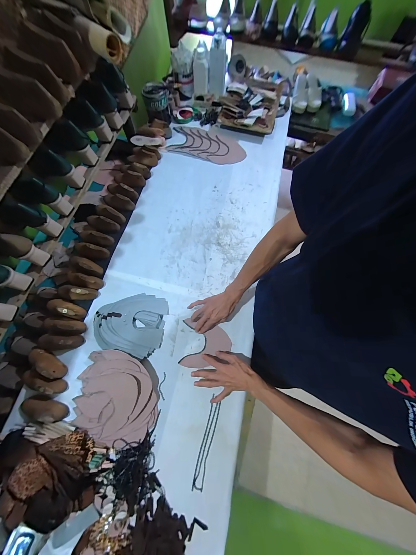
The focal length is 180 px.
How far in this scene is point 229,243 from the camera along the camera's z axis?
2.356ft

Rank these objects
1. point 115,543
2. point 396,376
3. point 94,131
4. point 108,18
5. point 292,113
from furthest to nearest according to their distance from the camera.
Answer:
point 292,113
point 94,131
point 108,18
point 115,543
point 396,376

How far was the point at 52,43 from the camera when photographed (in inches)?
18.33

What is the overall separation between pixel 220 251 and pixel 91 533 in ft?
2.82

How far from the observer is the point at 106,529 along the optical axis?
46.7cm

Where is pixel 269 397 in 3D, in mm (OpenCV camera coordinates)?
(143, 277, 421)

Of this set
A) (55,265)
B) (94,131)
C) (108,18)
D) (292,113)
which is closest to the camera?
(108,18)

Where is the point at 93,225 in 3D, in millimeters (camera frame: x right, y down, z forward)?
(-451, -205, 717)

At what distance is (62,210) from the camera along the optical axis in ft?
2.00

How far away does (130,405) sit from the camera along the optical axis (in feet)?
1.75

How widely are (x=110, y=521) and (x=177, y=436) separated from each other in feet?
0.78

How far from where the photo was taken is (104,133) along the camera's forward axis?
27.79 inches

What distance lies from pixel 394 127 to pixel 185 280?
58.7cm

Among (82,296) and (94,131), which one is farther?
(94,131)

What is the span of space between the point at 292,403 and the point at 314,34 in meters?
1.74

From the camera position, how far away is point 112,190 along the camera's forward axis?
29.68 inches

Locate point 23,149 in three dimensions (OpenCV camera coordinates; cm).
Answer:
(-44.5, -30.8, 43.9)

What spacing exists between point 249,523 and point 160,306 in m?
1.32

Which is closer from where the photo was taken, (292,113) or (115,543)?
(115,543)

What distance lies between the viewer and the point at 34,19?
19.08 inches

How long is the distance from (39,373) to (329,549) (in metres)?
1.62

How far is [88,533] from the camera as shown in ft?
1.50

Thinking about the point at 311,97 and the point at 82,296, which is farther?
the point at 311,97
